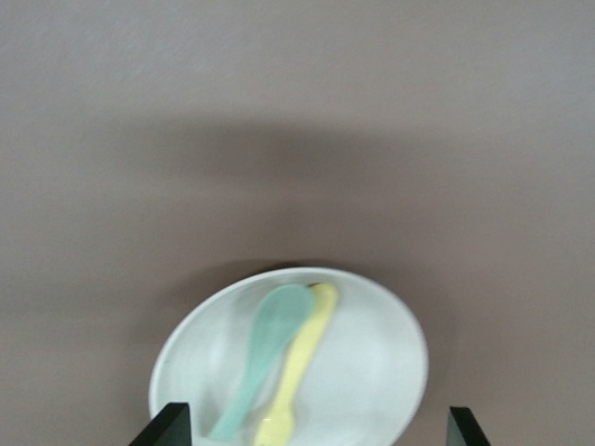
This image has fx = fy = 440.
(1) Whether the fork at (275,429) is to the gripper's right.
Solution: No
(2) Give me the range from the camera to the plate at (360,393). Measure in inches. Tell me briefly.
Solution: The plate at (360,393) has a depth from the camera of 14.2 inches.
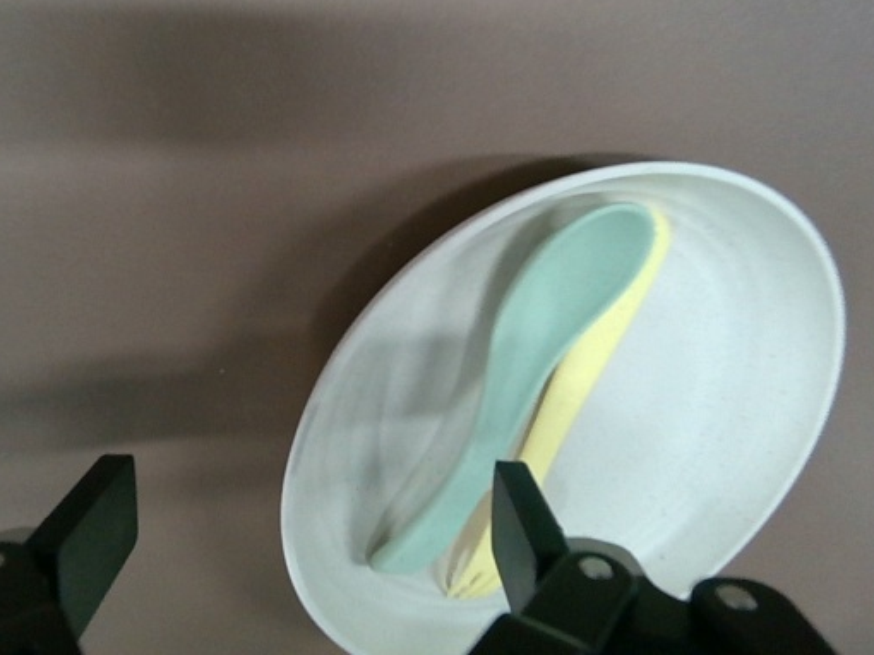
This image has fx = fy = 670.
(3) Whether the plate at (688,444) is to the gripper's right.
Solution: Yes
(4) Give me the range from the camera to the spoon at (585,264). Measure in inches. Tell me briefly.
Solution: The spoon at (585,264) has a depth from the camera of 7.6 inches.
